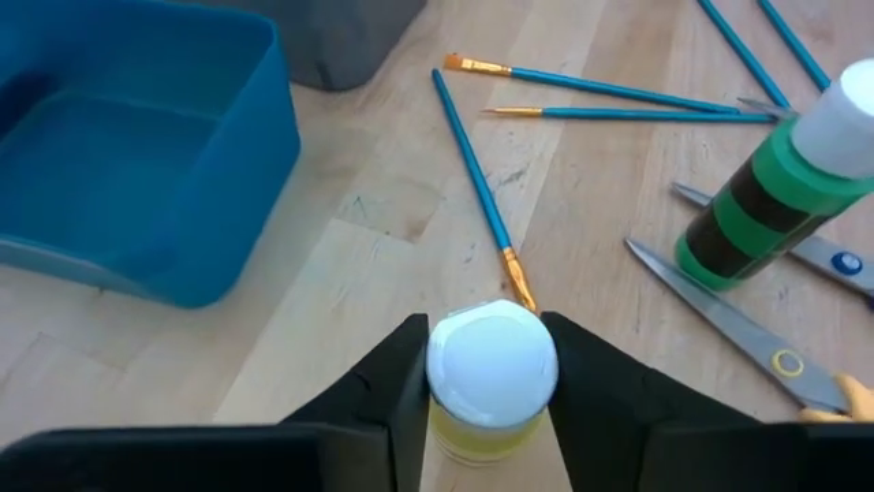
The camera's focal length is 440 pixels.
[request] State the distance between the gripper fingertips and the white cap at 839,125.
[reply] 118 mm
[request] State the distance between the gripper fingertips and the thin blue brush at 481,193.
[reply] 122 mm
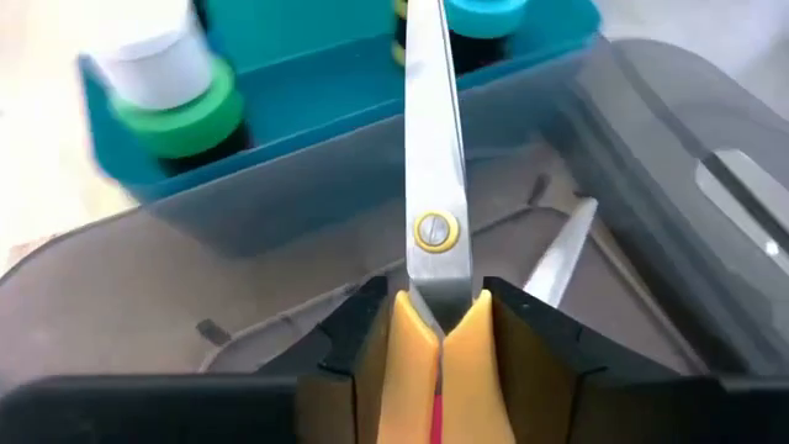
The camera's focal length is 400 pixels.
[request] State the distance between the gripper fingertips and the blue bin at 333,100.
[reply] 130 mm
